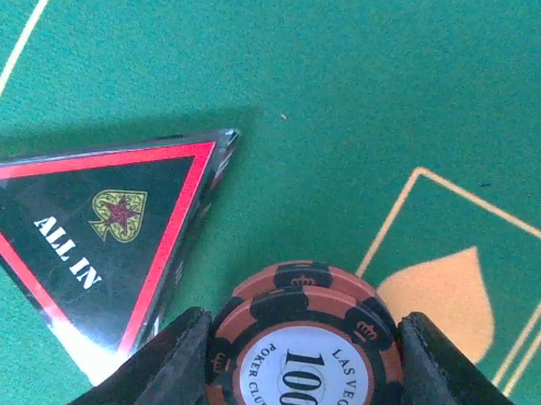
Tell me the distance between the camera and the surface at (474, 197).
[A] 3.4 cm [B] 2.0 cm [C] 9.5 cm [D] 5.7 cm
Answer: C
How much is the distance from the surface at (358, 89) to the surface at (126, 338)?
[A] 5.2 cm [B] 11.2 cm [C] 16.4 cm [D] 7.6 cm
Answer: D
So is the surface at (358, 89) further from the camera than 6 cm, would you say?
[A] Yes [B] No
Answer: A
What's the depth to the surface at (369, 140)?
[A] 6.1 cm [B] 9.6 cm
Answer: B
